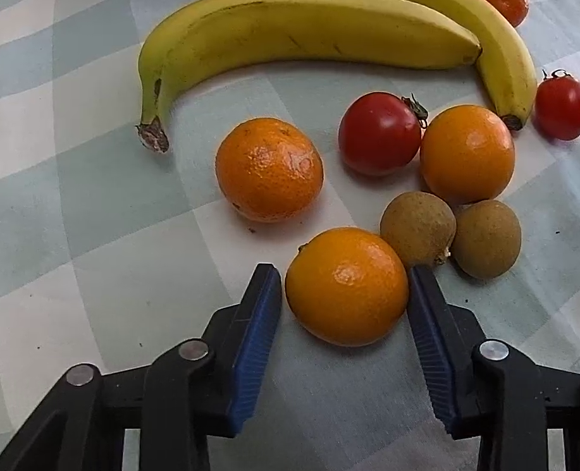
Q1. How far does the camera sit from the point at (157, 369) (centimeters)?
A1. 7.5 centimeters

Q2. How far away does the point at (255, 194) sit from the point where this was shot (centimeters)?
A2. 12.4 centimeters

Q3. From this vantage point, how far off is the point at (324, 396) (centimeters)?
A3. 12.2 centimeters

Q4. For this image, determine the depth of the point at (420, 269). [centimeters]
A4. 11.2 centimeters

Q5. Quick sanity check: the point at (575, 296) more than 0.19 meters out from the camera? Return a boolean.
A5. false

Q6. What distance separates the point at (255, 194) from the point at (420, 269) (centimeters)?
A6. 5.6 centimeters

